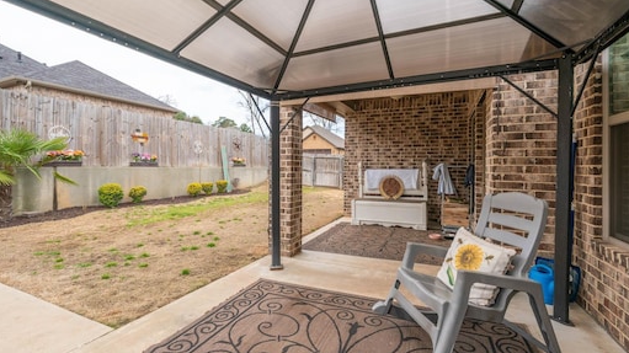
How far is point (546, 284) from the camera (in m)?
2.656
